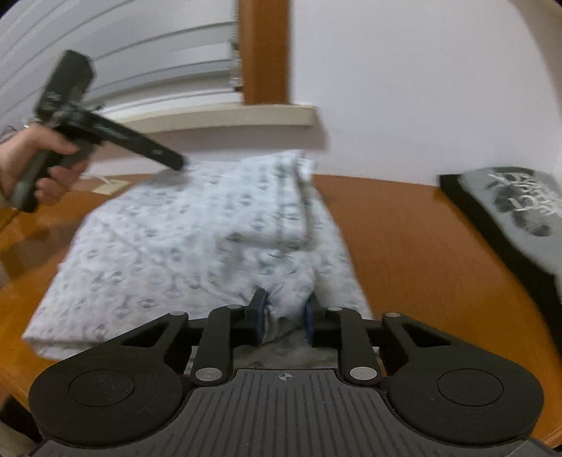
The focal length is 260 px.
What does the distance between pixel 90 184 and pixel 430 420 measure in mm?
572

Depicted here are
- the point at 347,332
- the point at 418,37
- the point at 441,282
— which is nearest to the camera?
the point at 347,332

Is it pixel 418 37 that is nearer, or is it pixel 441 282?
pixel 441 282

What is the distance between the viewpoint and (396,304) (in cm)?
18.1

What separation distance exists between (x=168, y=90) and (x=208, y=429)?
0.561 meters

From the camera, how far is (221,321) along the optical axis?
85 mm

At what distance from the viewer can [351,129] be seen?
375mm

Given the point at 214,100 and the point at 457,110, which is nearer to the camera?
the point at 457,110

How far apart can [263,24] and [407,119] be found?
0.265 meters

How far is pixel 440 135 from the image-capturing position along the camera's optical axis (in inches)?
14.15

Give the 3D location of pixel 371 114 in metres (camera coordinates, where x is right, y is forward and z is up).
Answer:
(0.132, 0.359, 0.192)

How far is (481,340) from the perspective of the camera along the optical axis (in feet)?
0.469

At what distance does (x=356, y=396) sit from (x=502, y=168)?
0.503 metres

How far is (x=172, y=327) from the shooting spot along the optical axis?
79 millimetres

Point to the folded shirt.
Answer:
(520, 211)

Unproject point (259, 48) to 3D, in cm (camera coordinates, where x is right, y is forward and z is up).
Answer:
(-3.9, 31.2, 28.0)

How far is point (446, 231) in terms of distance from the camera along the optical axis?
276 mm

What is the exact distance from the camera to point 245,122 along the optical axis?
36.4cm
